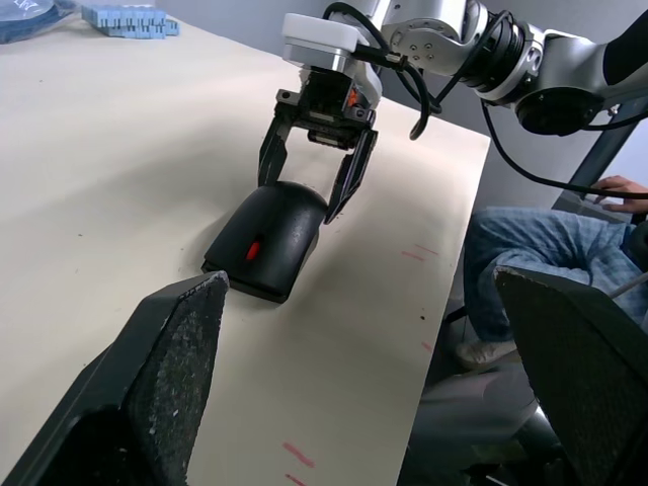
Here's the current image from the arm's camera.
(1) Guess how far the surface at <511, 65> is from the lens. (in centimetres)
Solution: 33.1 cm
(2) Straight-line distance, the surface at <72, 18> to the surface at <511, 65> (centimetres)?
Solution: 78.5 cm
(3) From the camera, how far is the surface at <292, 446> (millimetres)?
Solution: 176 mm
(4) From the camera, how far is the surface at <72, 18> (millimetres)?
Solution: 724 mm
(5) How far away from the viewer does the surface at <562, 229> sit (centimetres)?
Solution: 95.7 cm
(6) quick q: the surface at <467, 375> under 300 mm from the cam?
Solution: no
